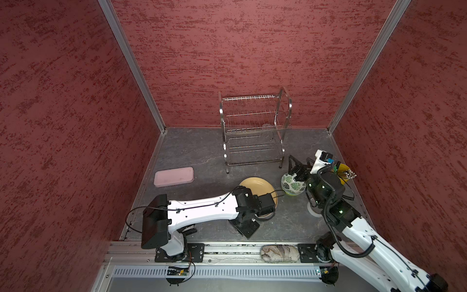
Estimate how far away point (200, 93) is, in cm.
104.4
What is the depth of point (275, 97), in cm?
93.0
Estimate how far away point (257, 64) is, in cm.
90.2
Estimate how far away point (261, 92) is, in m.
1.04
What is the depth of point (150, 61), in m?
0.91
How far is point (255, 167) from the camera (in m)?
1.03
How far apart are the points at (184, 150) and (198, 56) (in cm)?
55.1
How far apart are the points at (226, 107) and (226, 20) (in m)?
0.47
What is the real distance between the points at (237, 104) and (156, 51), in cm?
50.7
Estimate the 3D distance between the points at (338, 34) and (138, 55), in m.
0.97
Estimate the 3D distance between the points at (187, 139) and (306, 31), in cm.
89.6
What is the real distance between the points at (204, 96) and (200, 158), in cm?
37.6
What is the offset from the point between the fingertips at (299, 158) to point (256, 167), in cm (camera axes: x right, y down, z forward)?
-14.9, 7.5, 29.9
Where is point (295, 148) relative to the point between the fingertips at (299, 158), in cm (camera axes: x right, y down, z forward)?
11.2, -3.5, 40.4
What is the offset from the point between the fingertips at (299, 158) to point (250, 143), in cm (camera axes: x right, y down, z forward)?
-17.9, -6.3, 40.2
